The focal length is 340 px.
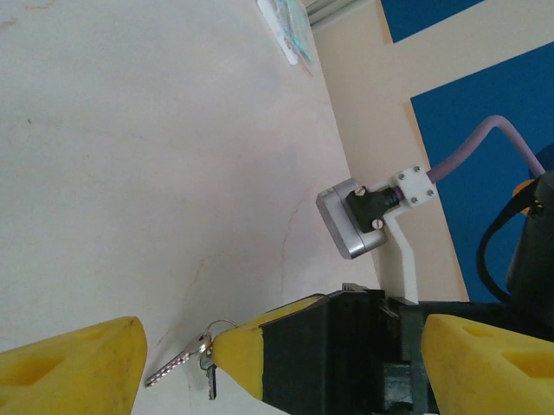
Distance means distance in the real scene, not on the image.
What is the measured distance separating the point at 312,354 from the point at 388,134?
0.548 m

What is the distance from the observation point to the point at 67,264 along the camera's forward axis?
158mm

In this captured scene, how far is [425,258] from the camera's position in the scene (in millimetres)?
600

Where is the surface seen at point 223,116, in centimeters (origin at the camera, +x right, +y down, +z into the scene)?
(-4.9, -8.0, 30.5)

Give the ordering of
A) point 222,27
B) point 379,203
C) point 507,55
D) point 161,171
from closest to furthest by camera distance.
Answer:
1. point 379,203
2. point 161,171
3. point 222,27
4. point 507,55

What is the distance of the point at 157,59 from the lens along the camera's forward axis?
25.0 cm

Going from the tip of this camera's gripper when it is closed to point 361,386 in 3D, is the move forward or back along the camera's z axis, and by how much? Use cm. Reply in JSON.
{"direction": "forward", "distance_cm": 6.8}

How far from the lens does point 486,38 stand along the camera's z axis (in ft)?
1.842

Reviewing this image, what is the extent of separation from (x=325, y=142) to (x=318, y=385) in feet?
1.373

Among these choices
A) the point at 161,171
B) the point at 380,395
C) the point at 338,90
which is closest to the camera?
the point at 380,395

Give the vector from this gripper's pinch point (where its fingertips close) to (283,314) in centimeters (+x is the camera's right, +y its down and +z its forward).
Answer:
(0.1, 2.4, 9.0)

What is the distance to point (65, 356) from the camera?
71mm

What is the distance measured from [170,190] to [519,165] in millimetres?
555

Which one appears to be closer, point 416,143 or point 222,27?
point 222,27

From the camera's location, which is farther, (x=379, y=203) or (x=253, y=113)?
(x=253, y=113)

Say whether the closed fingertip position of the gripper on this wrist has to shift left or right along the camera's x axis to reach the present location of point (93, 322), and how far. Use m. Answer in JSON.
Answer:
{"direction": "left", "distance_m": 0.090}

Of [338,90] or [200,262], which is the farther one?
[338,90]

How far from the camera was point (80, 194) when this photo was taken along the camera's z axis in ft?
0.566

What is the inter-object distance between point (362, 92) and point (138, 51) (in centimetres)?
51.1

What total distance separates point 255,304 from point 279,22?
392 millimetres

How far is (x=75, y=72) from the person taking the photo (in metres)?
0.189

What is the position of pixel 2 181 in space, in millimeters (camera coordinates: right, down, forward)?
(-118, -10, 144)

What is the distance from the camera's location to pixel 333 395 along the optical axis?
162 mm

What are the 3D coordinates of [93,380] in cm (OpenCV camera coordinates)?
(-3.9, 3.7, 7.0)

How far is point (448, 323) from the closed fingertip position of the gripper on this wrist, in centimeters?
4.2

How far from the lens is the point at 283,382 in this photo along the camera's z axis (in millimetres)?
164

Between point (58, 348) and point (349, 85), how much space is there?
683 millimetres
